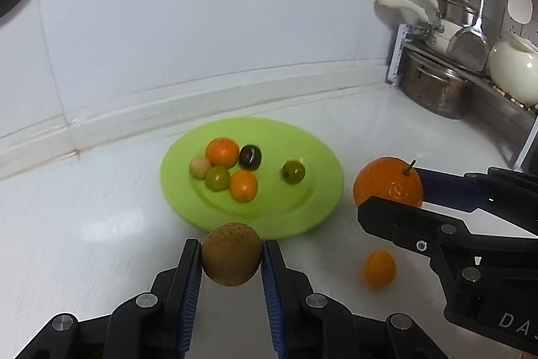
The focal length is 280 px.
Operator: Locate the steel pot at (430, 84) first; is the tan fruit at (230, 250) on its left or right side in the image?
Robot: left
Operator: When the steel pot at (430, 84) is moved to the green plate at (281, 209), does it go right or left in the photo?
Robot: left
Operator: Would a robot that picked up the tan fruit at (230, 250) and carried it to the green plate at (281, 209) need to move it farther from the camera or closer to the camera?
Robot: farther
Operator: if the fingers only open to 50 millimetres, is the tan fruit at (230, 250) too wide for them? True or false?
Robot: false
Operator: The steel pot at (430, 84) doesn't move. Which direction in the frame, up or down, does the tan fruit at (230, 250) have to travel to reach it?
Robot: up
